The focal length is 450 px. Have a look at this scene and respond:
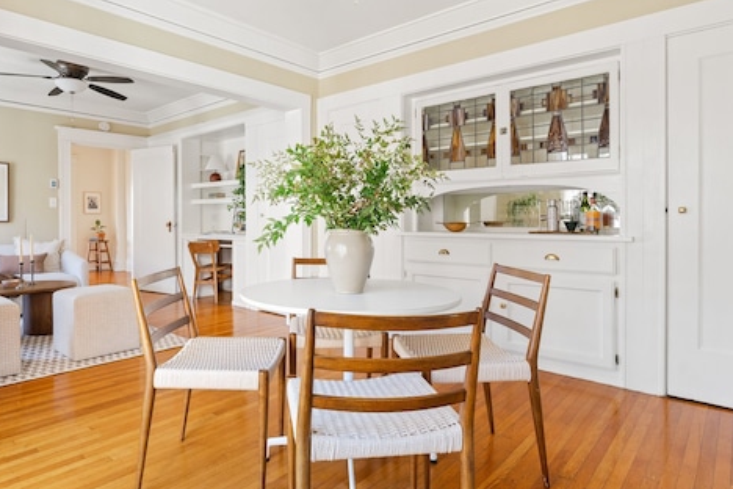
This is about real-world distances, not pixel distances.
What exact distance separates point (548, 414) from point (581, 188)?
1.50 meters

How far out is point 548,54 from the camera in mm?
3149

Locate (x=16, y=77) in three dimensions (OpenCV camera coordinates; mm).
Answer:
(-3847, -1831, 4580)

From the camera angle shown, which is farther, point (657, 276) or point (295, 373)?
point (657, 276)

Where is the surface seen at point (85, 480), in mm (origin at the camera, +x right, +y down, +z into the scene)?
(-1143, 952, 1802)

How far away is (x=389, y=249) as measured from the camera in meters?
4.11

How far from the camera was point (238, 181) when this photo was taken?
5481mm

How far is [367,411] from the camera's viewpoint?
1232 millimetres

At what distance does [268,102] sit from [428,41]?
1.47m

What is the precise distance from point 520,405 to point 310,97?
10.5 ft

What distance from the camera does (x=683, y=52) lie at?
2.74 meters

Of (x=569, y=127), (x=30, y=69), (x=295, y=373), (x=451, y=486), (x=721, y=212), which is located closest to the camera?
(x=451, y=486)

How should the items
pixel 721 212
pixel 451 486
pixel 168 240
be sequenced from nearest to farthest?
pixel 451 486 → pixel 721 212 → pixel 168 240

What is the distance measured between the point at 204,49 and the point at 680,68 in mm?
3186

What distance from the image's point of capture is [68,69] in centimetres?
395

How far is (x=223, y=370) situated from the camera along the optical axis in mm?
1734

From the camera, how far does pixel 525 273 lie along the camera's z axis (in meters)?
2.09

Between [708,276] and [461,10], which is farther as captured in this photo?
[461,10]

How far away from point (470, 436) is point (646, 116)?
8.00ft

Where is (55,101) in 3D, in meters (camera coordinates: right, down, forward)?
(-4.03, -1.86, 5.47)

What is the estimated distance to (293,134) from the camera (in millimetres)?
4402

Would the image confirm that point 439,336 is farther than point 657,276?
No

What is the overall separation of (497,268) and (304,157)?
1.11 meters
